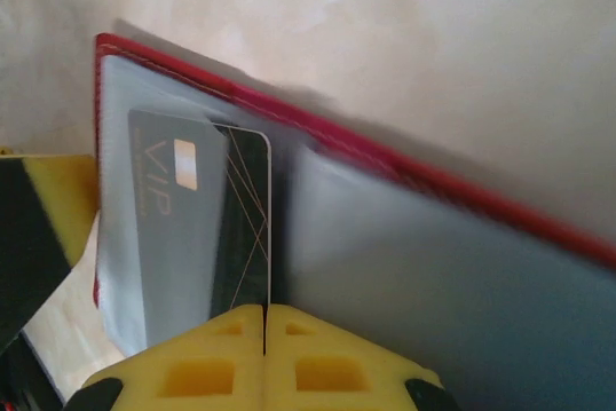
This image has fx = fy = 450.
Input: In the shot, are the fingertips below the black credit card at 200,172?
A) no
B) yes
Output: B
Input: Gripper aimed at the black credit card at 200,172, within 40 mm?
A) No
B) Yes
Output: B
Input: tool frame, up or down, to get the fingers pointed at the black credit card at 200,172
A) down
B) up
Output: B
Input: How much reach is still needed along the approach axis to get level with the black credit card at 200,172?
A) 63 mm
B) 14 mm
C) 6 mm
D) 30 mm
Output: D
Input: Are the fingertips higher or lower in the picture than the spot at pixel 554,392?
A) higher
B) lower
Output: A
